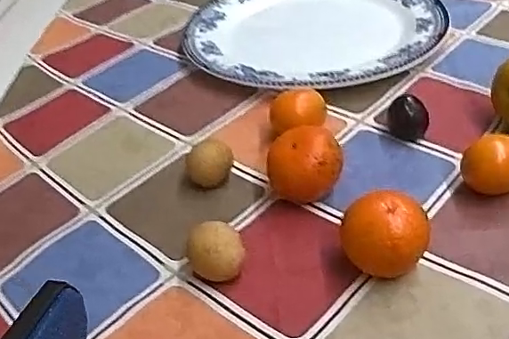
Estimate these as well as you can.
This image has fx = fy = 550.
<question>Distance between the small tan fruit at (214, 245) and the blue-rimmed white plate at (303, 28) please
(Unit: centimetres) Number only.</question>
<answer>26.1</answer>
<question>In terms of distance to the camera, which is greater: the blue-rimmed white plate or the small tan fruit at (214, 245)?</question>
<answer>blue-rimmed white plate</answer>
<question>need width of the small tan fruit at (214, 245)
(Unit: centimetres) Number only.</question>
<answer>2.6</answer>
